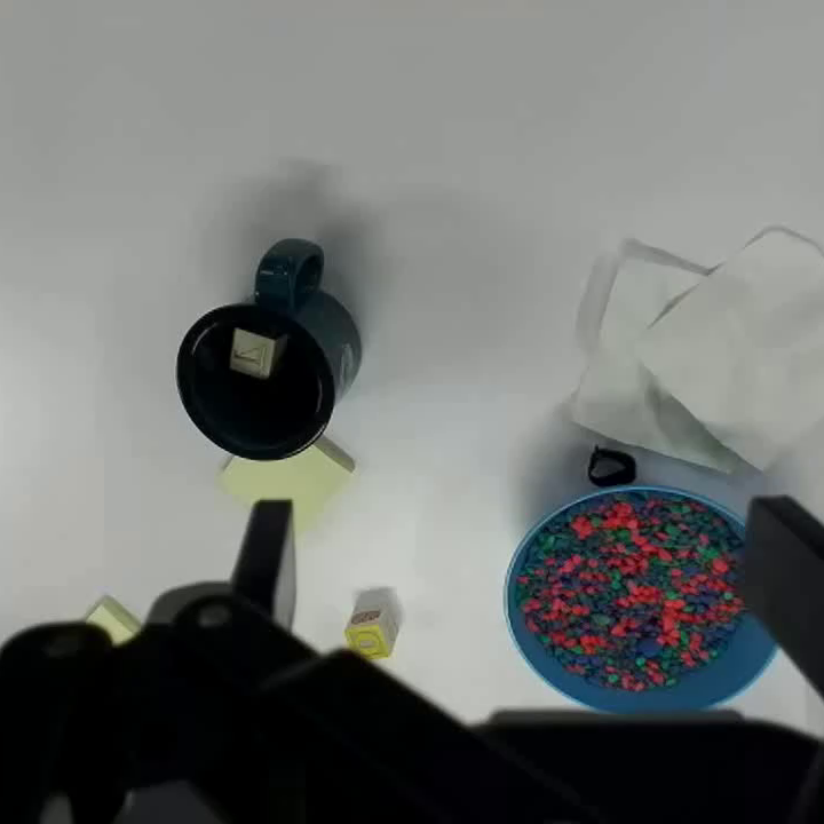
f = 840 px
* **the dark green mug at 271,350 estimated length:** 0.13 m
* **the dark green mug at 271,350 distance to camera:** 0.52 m
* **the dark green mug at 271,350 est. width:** 0.09 m
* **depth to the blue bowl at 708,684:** 0.57 m
